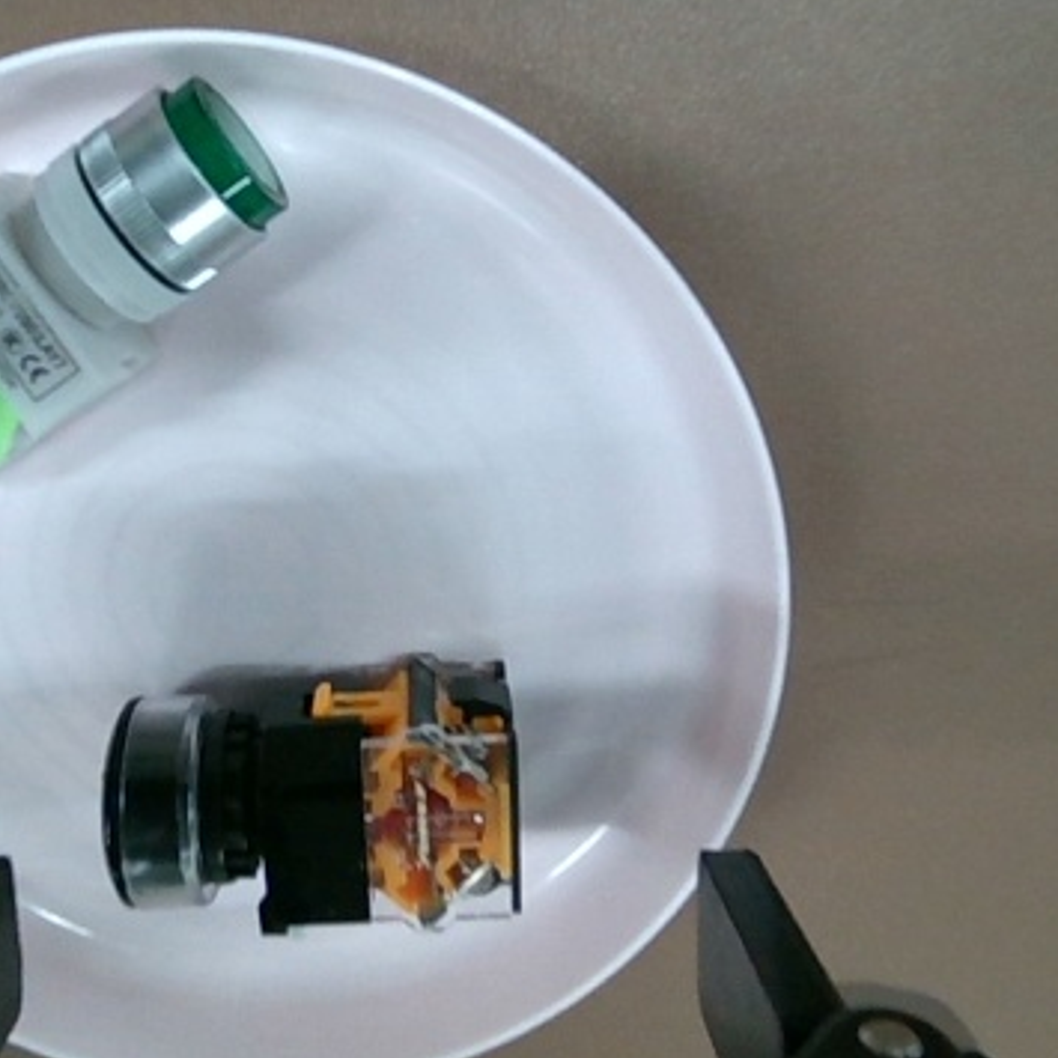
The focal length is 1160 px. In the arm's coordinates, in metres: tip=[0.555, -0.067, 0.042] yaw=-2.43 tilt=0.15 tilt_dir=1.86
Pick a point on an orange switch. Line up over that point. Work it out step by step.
Orange switch: at (317, 794)
Going straight down, the gripper lands at: (371, 797)
Offset right in the picture ≈ -0.009 m
Offset up in the picture ≈ 0.001 m
Picture right, in the arm's axes = (cos(yaw), sin(yaw)) = (cos(-2.43), sin(-2.43)) = (-0.757, -0.653)
Picture up, in the arm's axes = (-sin(yaw), cos(yaw)) = (0.653, -0.757)
Move = offset right × picture right + offset up × picture up = -0.009 × (-0.757, -0.653) + 0.001 × (0.653, -0.757) = (0.007, 0.005) m
New position = tip + move = (0.555, -0.067) + (0.007, 0.005) = (0.562, -0.062) m
Distance to move = √(0.007² + 0.005²) = 0.009 m
Lined up before the move (within 0.02 m)? 0.009 < 0.02, so yes
